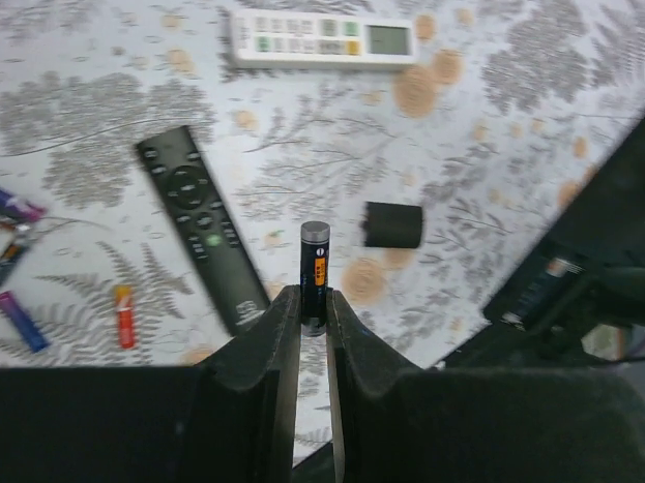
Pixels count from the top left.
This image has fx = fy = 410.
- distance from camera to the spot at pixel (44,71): 25.1 cm
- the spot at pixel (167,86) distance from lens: 27.9 cm
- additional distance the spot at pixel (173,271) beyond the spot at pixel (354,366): 21.2 cm
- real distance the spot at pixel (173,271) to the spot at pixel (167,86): 12.9 cm
